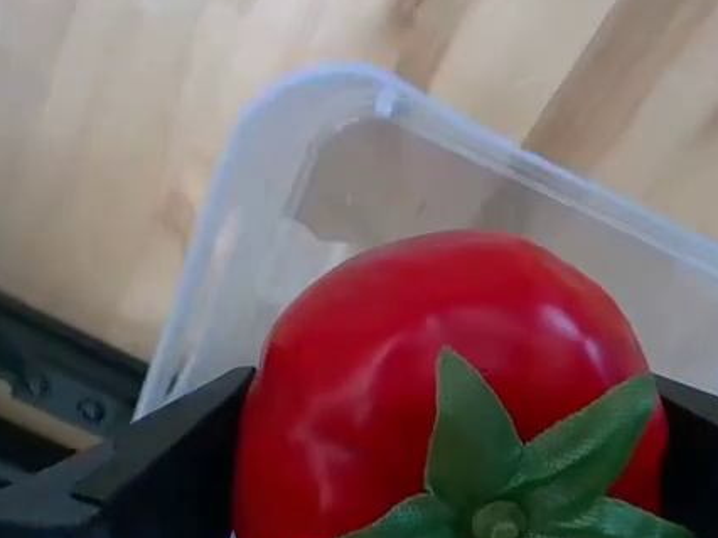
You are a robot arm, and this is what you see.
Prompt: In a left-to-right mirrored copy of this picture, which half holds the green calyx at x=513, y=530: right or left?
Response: left

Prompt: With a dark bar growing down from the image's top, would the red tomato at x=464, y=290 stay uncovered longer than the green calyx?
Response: no

